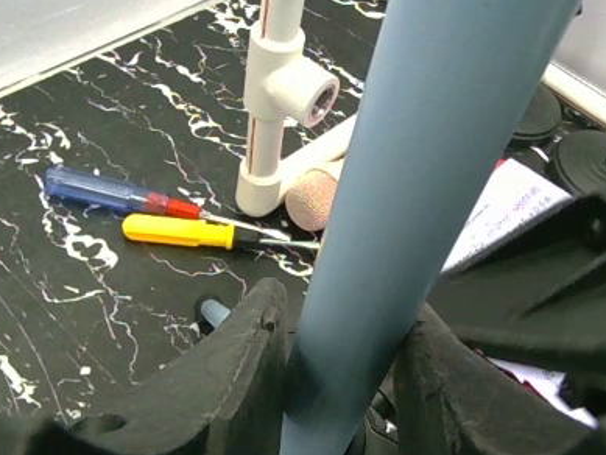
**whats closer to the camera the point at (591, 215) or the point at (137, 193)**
the point at (591, 215)

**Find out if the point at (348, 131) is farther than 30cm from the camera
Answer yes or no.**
yes

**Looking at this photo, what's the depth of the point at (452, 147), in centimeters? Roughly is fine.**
8cm

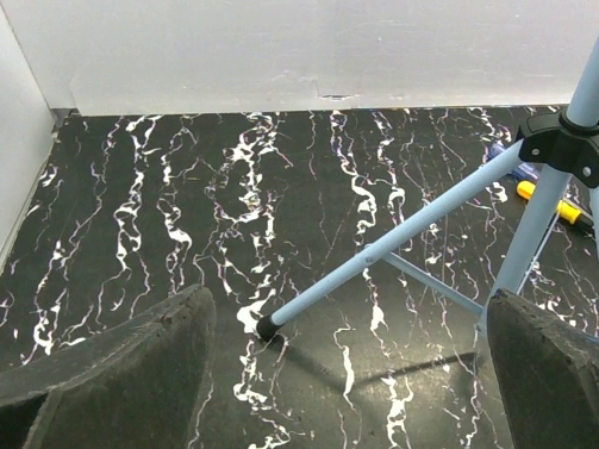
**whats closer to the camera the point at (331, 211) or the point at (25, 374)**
the point at (25, 374)

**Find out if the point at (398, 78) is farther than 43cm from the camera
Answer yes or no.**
yes

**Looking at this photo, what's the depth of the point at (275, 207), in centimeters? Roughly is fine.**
62cm

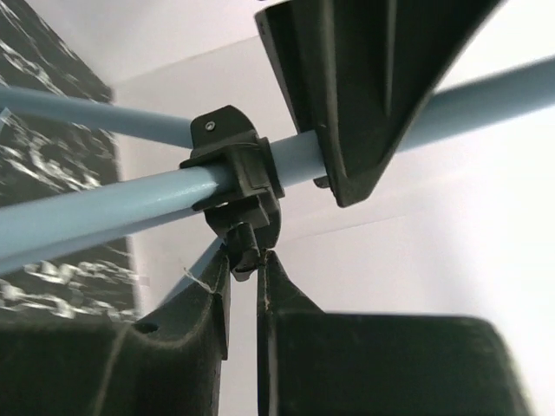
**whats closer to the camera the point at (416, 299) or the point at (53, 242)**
the point at (53, 242)

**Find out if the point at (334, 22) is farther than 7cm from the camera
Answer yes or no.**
yes

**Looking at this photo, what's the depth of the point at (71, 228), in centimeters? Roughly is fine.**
10cm

